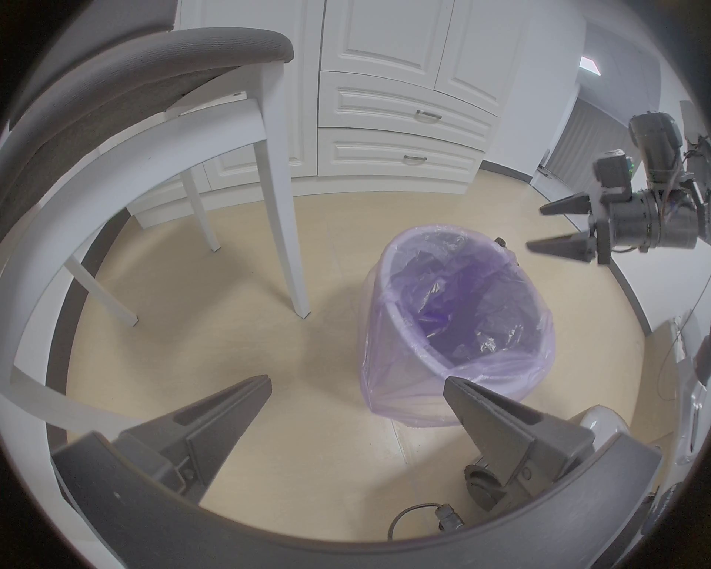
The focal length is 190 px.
Question: Does the camera see point <246, 136> from a shorter distance than point <187, 352>? Write 1 for yes and 0 for no.
Answer: 1

Question: Range to point <329, 377>? Reply in plain English.
Answer: The range from the camera to point <329, 377> is 13.6 inches.

Question: Which is the more distant of point <277, 320> and point <489, 298>? Reply in plain English.
Answer: Comparing point <277, 320> with point <489, 298>, the object at greater depth is point <277, 320>.

